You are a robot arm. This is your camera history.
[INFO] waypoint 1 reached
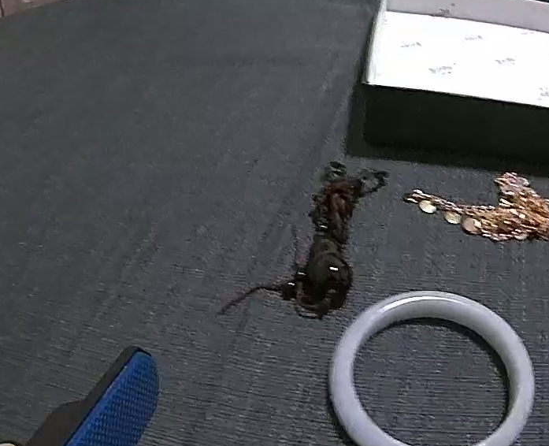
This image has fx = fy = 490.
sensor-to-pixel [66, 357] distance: 17.2 cm
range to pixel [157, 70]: 32.9 cm
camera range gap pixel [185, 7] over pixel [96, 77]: 9.3 cm
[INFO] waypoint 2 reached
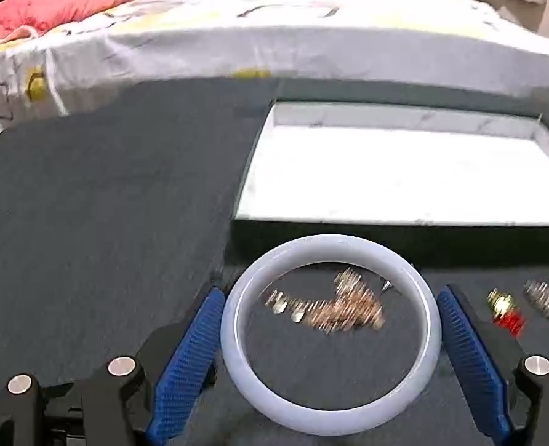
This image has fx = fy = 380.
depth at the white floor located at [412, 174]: 33.8 cm
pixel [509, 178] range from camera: 32.5 cm
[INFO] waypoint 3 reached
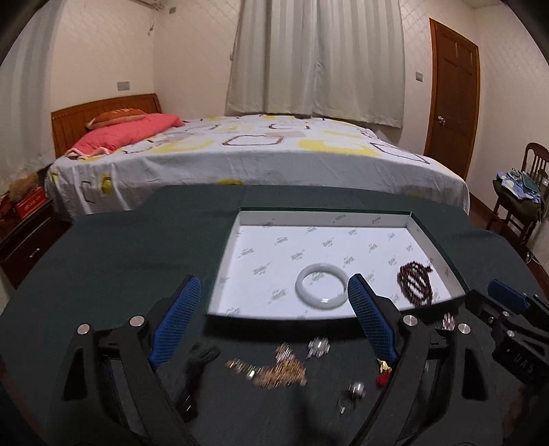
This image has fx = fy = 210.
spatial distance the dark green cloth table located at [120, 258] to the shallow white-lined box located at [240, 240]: 21.2 cm
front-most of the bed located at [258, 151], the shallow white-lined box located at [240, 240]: the shallow white-lined box
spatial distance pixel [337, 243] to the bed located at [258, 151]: 38.1 cm
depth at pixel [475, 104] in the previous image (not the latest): 50.6 cm
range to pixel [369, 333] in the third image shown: 7.9 cm
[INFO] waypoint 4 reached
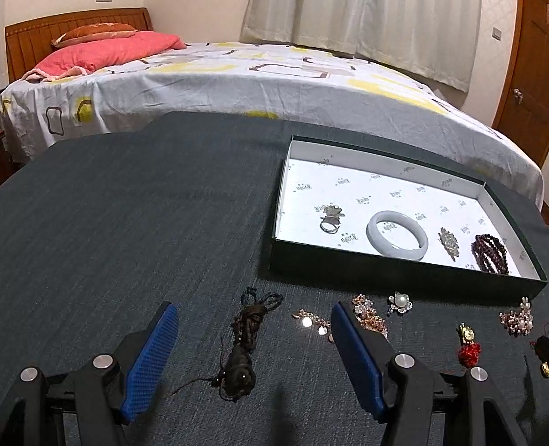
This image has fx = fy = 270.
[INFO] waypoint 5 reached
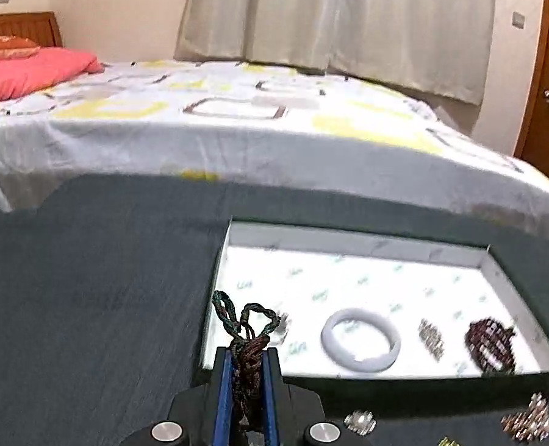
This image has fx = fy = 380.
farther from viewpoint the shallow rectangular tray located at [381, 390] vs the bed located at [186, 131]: the bed
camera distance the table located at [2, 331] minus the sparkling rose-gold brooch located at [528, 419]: 3.4 cm
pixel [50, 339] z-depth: 26.0 cm
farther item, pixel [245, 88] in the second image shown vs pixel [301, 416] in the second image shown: pixel [245, 88] in the second image shown
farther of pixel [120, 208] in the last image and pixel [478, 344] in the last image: pixel [120, 208] in the last image
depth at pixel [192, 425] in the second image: 17.7 cm
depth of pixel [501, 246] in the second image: 23.8 cm
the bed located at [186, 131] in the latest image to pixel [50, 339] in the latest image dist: 46.9 cm
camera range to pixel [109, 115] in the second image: 48.1 cm
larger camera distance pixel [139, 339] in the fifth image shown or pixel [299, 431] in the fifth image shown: pixel [139, 339] in the fifth image shown
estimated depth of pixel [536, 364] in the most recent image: 29.3 cm
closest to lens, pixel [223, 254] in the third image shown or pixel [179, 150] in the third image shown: pixel [223, 254] in the third image shown
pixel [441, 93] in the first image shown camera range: 21.6 cm
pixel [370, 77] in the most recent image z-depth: 183.0 cm
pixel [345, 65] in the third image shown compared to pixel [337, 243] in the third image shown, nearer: pixel [337, 243] in the third image shown
